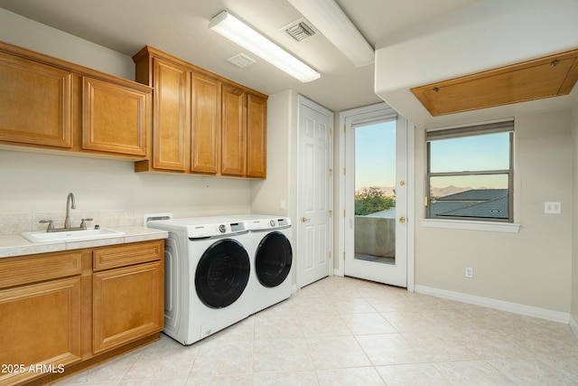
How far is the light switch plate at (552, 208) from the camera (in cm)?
261.9
